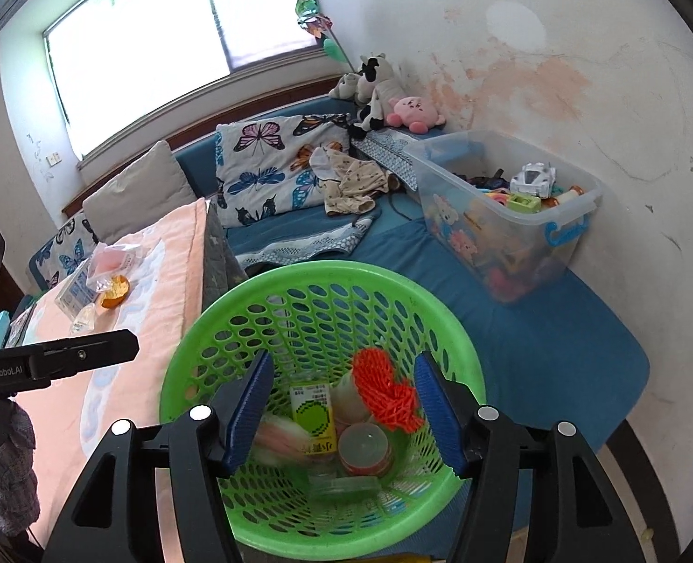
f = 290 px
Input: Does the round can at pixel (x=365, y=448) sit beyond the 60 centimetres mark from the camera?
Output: no
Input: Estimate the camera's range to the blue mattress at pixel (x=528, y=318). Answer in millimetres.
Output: Around 523 millimetres.
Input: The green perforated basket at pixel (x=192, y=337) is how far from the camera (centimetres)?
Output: Maybe 25 centimetres.
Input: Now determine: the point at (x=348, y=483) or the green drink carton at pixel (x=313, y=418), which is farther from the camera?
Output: The farther one is the green drink carton at pixel (x=313, y=418).
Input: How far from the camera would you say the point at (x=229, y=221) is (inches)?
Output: Estimated at 44 inches.
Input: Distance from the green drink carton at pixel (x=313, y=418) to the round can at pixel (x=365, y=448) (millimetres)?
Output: About 83 millimetres, straight-line.
